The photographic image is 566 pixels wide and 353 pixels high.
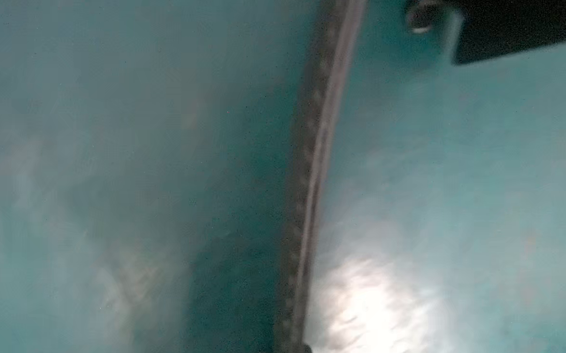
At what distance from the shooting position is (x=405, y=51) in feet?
0.279

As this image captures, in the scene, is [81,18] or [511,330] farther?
[511,330]

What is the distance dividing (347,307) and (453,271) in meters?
0.032

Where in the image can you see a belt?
(311,153)

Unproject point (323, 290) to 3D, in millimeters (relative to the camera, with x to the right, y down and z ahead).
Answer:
(12, 31, 93)

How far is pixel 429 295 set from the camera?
0.096 metres

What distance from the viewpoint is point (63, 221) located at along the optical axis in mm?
84

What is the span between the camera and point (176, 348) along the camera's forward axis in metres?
0.092

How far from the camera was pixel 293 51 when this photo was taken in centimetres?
8.3

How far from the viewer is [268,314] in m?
0.093

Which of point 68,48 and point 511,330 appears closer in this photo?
point 68,48

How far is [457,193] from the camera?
9.2 centimetres

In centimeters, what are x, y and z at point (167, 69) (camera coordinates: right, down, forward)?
(-2.9, -2.5, 8.1)

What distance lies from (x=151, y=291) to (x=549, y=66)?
12.1 cm

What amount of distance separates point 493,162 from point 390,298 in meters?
0.046

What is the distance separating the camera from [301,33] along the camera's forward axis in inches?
3.24
